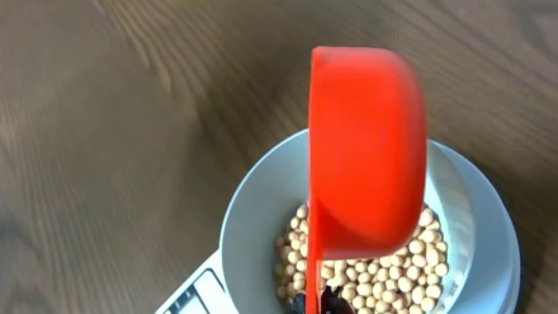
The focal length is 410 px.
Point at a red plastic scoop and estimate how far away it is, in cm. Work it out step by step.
Pixel: (367, 109)
Edge pixels: (310, 187), (423, 188)
Size in the image = sqrt((423 - 310)^2 + (188 - 187)^2) = 113 px
True size ≈ 2.8 cm
Depth = focal length * true size / size in the image = 410 * 2.8 / 113 = 10.2 cm
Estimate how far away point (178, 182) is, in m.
0.351
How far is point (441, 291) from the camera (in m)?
0.194
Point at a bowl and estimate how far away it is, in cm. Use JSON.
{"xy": [274, 186], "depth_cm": 22.8}
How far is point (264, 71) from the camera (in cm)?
37.9
